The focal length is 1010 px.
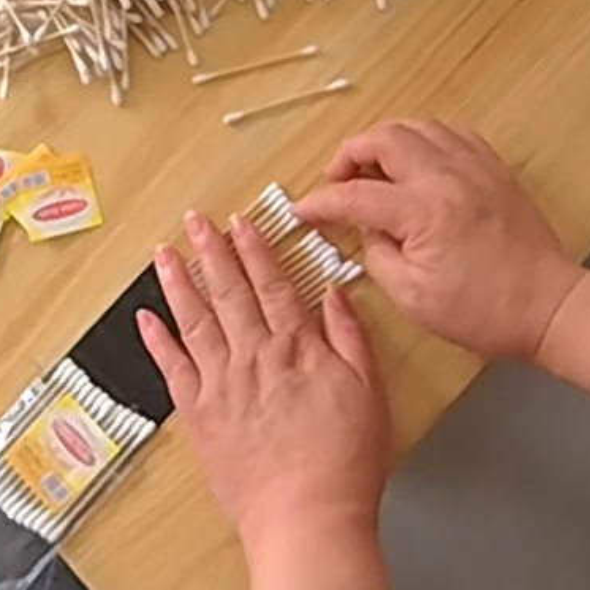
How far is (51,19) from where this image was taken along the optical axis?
53.6cm

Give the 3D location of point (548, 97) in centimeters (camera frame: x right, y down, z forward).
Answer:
(13.7, -10.7, 54.1)

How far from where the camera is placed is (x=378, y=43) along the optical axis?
0.55m

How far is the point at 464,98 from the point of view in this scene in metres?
0.54

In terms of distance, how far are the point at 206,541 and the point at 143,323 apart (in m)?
0.11

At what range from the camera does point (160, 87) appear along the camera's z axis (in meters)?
0.55

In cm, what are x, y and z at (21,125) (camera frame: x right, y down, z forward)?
(-15.1, -9.3, 54.3)

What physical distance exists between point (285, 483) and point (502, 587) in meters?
0.60

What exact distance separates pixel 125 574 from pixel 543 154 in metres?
0.30

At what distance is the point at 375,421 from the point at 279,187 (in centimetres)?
13.6

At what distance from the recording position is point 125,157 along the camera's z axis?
0.54 metres

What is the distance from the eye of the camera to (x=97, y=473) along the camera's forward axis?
50.3cm

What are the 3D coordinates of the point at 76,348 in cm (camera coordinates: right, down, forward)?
(-11.1, 2.6, 51.7)

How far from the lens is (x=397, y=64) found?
21.70 inches

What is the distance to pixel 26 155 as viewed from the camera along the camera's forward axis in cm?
53.9

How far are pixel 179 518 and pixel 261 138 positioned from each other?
0.20 m

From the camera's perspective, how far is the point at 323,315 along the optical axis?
0.51 m
